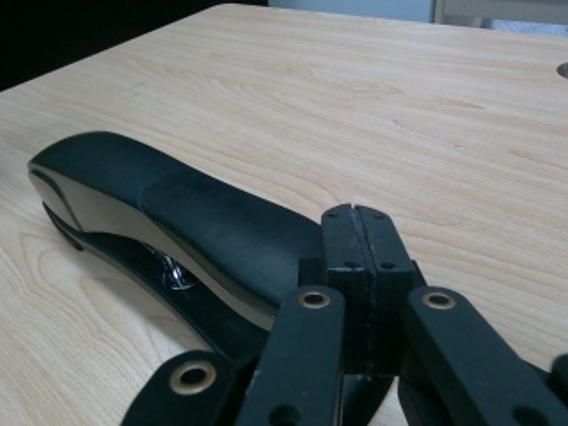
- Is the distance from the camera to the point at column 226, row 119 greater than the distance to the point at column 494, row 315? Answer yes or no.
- Yes
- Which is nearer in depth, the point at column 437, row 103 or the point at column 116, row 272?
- The point at column 116, row 272
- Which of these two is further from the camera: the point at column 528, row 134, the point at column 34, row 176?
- The point at column 528, row 134
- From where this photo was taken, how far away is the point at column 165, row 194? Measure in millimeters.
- ~168 mm
